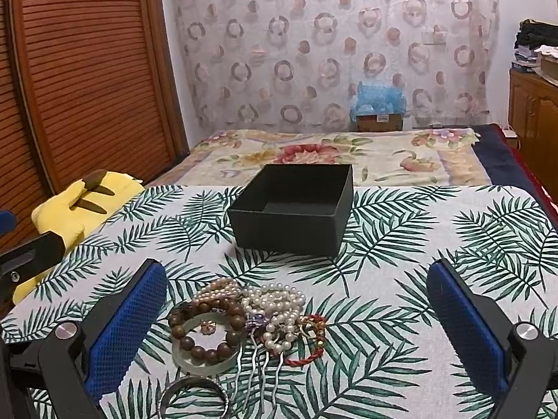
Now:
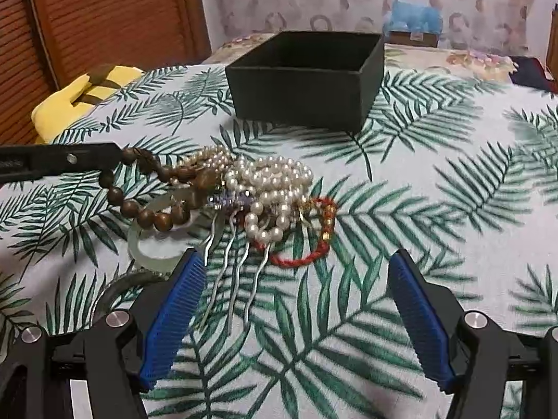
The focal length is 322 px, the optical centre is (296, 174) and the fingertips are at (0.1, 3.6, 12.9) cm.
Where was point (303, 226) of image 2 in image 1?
[303, 336]
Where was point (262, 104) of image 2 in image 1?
[257, 238]
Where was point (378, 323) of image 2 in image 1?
[360, 395]
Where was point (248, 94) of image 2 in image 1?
[246, 230]
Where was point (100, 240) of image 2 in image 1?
[146, 353]
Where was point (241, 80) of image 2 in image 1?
[239, 220]
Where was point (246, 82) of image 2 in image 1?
[244, 222]
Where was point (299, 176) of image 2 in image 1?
[296, 300]
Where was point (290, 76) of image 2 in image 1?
[279, 218]
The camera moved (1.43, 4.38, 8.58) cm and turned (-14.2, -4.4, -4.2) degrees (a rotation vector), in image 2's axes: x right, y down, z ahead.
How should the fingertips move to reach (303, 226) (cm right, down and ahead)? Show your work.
Match in image 1: (303, 336)
Lens distortion: too large to triangulate
Depth ≈ 19.8 cm
Right of the camera = (x − centre x) × depth ÷ focal length = (303 − 296) × 19.8 ÷ 322 = 0.4 cm
Down from the camera = (y − centre y) × depth ÷ focal length = (226 − 174) × 19.8 ÷ 322 = 3.2 cm
From the fingertips = (right, down, depth) − fingertips = (0.4, 3.2, 19.8) − (0.1, 3.6, 12.9) = (0.3, -0.4, 6.9) cm
Between the fingers? no
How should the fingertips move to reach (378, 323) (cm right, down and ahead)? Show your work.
Match in image 1: (360, 395)
Lens distortion: too large to triangulate
Depth ≈ 14.3 cm
Right of the camera ≈ 4.0 cm
Down from the camera ≈ 7.4 cm
From the fingertips = (right, down, depth) − fingertips = (4.0, 7.4, 14.3) − (0.1, 3.6, 12.9) = (3.9, 3.8, 1.4) cm
Between the fingers? no
